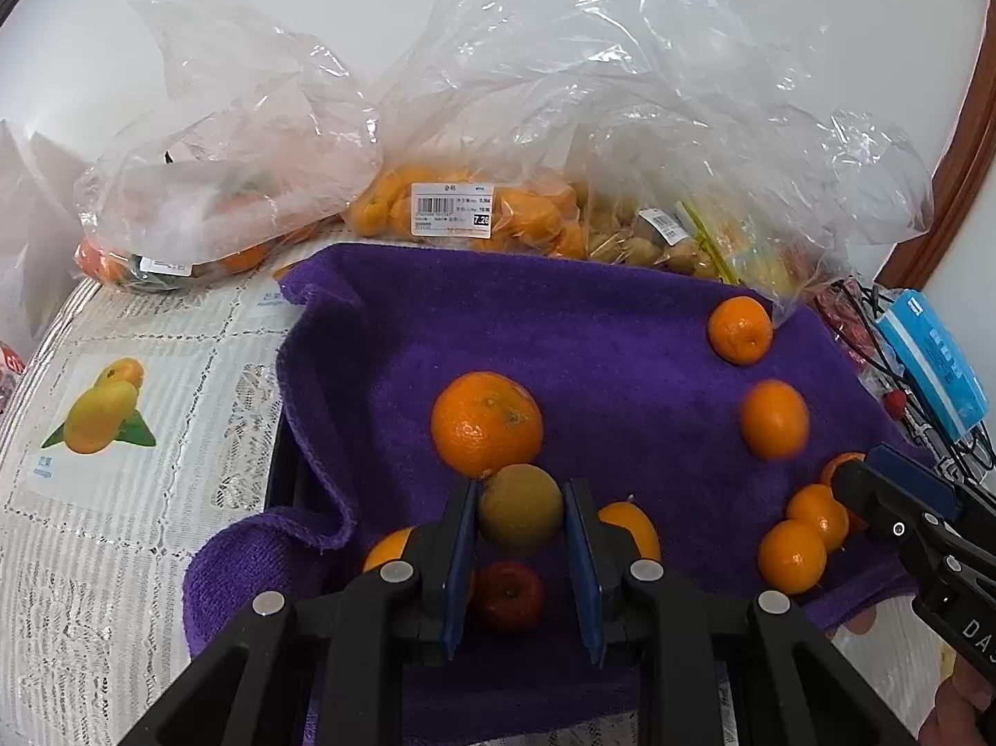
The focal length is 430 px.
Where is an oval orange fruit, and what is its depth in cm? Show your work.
Pixel: (484, 426)
Edges: (433, 441), (535, 404)
Size in pixels = √((535 − 433)² + (441 − 404)²) = 109 px
Real size ≈ 4.0 cm
Depth = focal length × real size ÷ size in pixels = 430 × 4.0 ÷ 109 = 15.8 cm
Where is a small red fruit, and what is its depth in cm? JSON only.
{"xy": [508, 600], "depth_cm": 11.9}
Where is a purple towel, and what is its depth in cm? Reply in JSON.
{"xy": [638, 404], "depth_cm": 21.2}
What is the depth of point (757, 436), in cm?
19.4
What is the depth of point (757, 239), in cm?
22.9
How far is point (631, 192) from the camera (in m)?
0.280
